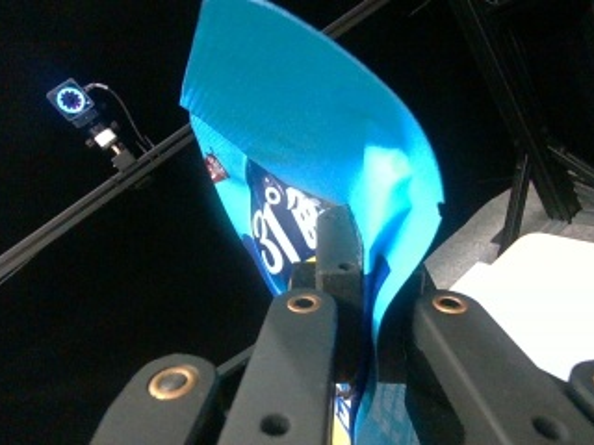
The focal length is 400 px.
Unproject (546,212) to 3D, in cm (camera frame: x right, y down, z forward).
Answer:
(92.3, -3.8, 144.6)

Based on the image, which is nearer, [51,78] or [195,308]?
[51,78]

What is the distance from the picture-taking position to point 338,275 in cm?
8.0

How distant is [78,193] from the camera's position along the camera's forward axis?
98.5 cm

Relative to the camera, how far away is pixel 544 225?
1440 mm

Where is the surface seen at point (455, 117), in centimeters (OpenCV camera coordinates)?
(53.4, -35.3, 133.1)

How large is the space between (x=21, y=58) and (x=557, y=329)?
1.105m

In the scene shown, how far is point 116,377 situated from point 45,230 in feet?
1.443

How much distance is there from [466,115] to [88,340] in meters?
1.331

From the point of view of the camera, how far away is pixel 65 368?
41.63 inches

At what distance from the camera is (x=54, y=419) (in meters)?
1.075

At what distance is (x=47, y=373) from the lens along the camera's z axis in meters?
1.046

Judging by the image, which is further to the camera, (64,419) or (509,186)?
(509,186)

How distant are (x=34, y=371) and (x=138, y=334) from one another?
25.5cm

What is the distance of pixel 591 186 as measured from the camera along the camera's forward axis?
4.184 ft

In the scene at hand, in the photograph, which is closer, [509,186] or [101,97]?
[101,97]

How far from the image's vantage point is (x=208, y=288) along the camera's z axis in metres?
1.130

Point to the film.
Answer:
(327, 149)
